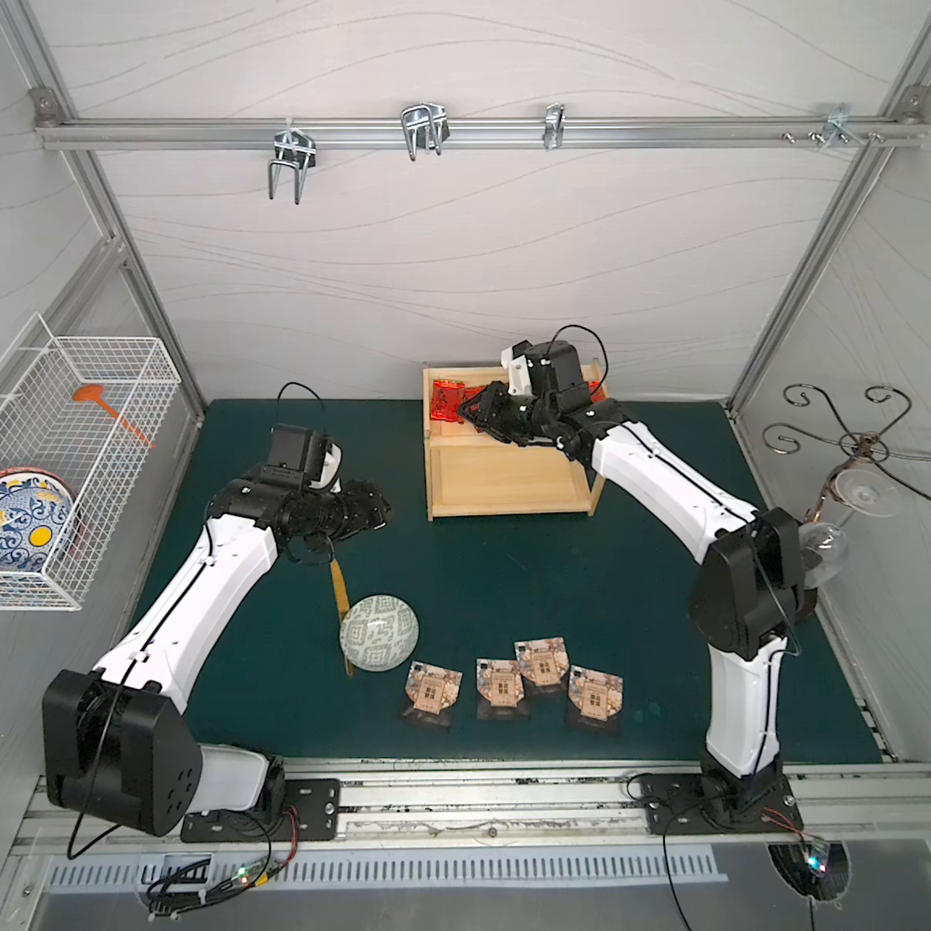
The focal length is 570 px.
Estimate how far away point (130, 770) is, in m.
0.404
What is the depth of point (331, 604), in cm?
93.7
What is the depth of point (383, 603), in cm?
89.6
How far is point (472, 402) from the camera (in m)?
0.852
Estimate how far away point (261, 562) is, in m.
0.547
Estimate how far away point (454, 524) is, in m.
1.050
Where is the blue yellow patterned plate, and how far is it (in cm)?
(24, 518), 63.6 cm
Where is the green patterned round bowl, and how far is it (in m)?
(379, 631), 0.902 m
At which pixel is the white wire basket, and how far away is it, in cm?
(35, 487), 62.4 cm
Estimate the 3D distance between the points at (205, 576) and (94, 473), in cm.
22.9
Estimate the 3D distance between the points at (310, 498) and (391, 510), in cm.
14.6
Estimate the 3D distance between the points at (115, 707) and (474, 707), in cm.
52.0
